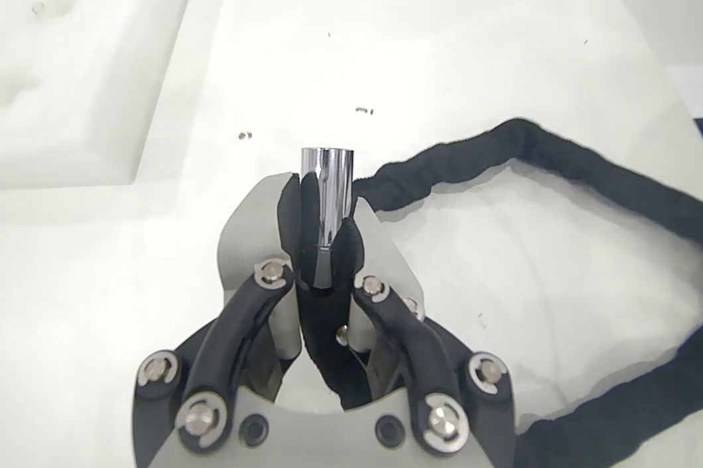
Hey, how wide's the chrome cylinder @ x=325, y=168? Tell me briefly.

1.6 cm or so.

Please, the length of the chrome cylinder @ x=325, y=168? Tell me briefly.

I make the chrome cylinder @ x=325, y=168 about 5.1 cm.

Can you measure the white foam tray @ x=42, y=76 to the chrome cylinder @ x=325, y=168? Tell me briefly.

Just about 23.0 cm.

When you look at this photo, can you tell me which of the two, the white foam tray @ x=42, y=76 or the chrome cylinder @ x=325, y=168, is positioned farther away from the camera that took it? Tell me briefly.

The more distant is the white foam tray.

